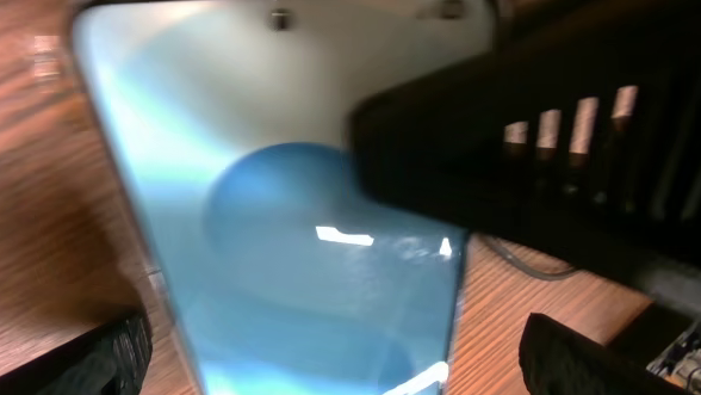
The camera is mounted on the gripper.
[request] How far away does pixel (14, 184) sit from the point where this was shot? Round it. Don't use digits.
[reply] Seven centimetres
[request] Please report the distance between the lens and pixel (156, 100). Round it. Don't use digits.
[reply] Seven centimetres
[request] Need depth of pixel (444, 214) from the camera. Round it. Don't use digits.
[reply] Seven centimetres
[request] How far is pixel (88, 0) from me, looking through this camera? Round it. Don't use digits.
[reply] Six centimetres
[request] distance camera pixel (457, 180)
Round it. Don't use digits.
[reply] Seven centimetres
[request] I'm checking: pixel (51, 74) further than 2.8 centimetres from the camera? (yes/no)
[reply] Yes
